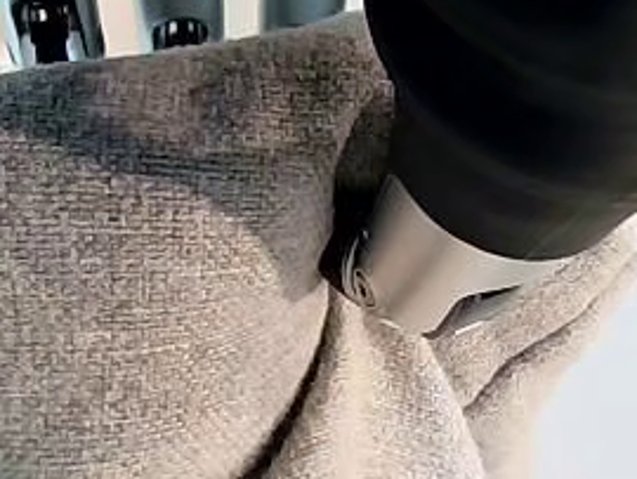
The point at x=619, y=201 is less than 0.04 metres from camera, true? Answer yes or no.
no
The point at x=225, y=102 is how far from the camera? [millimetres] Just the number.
77
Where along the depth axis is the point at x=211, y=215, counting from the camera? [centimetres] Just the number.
7.4
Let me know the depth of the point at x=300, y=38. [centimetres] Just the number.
8.4
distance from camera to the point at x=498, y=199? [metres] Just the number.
0.074
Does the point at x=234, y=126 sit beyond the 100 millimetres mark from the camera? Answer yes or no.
no
